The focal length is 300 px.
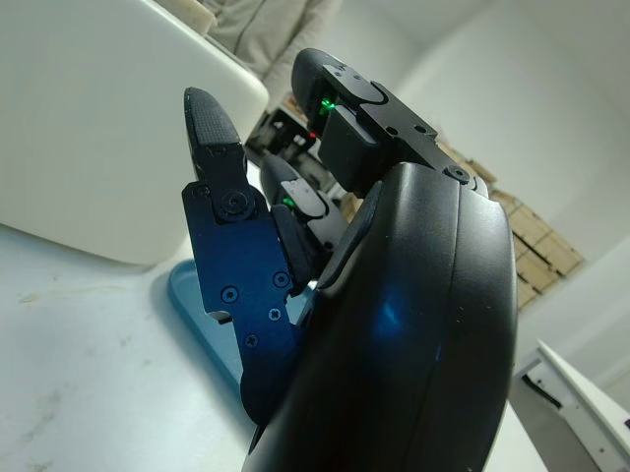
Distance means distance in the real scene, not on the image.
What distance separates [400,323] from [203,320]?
0.715 ft

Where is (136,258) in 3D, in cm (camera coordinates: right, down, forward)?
(-13.5, 2.2, 23.8)

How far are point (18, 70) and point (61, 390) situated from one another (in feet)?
0.58

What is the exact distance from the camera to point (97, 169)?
0.19m

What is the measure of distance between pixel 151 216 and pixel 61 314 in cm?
8.4

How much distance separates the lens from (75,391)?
163 mm

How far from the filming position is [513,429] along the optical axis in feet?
1.50

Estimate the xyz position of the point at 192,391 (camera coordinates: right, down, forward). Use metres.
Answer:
(-0.077, 0.111, 0.204)

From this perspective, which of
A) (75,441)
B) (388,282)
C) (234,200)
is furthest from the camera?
(75,441)

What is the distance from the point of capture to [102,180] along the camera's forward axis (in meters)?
0.20

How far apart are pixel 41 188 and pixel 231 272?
0.630 ft

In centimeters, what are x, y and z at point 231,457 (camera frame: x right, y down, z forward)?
(-4.6, 14.5, 18.8)

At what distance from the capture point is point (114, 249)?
0.23 metres

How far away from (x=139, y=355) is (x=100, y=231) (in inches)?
3.69

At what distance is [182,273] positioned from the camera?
0.869ft

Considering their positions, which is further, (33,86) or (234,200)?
(33,86)

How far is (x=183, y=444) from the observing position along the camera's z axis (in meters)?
0.18

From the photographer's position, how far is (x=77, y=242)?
0.707 feet

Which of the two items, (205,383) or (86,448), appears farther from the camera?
(205,383)

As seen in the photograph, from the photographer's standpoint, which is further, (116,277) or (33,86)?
(116,277)

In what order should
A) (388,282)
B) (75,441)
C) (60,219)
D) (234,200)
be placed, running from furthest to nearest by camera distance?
1. (60,219)
2. (75,441)
3. (234,200)
4. (388,282)

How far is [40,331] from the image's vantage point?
17.5cm

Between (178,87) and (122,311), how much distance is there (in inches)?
6.37
